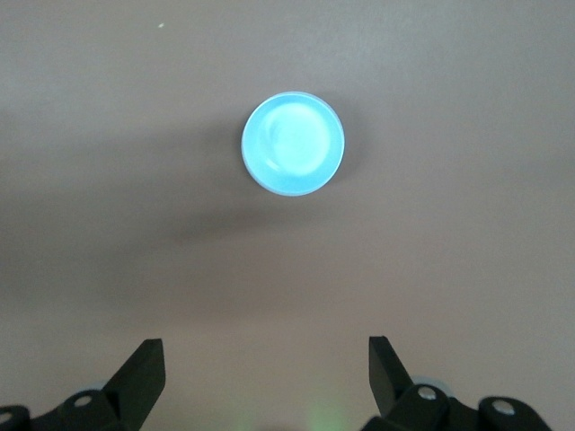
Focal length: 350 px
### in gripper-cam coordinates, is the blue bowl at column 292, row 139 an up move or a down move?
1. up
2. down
1.

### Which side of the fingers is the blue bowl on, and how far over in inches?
0.7 in right

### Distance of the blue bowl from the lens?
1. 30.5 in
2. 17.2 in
2.

